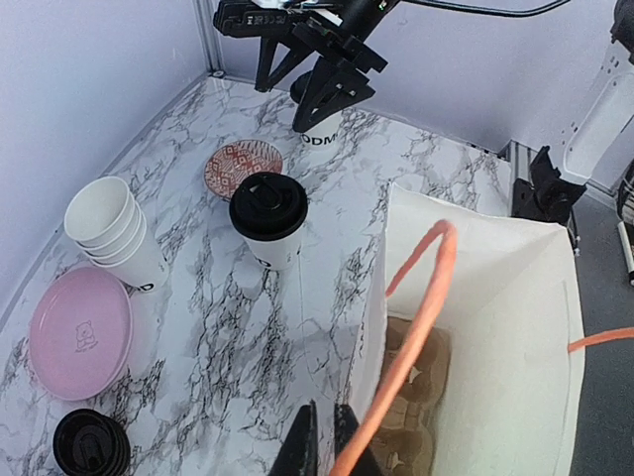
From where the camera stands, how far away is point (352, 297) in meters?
0.432

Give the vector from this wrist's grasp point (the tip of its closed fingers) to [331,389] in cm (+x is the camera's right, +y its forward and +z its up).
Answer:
(0.9, 28.0, -11.8)

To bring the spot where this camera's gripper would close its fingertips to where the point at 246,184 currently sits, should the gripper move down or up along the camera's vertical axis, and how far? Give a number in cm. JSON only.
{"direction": "up", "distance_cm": 12.0}

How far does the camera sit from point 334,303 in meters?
0.428

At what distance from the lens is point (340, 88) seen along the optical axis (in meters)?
0.261

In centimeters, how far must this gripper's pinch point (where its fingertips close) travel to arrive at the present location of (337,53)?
25.4

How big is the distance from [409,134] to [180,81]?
530mm

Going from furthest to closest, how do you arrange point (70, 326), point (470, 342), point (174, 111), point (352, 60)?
point (174, 111)
point (70, 326)
point (470, 342)
point (352, 60)

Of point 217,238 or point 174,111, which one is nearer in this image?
point 217,238

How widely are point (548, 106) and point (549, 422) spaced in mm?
603

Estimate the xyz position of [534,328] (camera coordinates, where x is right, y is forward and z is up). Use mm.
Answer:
(145, 194, -58)

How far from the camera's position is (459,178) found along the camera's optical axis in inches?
21.36

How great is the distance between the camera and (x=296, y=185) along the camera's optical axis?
37.8 centimetres

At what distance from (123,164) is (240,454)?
54.2cm

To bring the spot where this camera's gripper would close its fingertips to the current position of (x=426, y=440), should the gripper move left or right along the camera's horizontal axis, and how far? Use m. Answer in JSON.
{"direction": "right", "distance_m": 0.109}

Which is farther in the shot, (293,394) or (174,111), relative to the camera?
(174,111)

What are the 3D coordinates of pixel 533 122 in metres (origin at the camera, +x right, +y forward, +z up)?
(0.424, 0.554, 0.247)

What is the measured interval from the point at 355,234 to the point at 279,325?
0.169m

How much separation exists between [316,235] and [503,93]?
458mm

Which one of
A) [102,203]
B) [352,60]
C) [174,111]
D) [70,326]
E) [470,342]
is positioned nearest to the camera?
[352,60]

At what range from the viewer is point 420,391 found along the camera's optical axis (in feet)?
1.082

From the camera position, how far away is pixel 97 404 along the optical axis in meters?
0.344

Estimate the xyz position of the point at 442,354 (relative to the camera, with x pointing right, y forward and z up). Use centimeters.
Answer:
(13.2, 34.1, -12.1)

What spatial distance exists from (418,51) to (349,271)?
438 millimetres

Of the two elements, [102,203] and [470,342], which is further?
[102,203]

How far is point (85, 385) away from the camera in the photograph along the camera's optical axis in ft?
1.141

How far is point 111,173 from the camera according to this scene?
21.45 inches
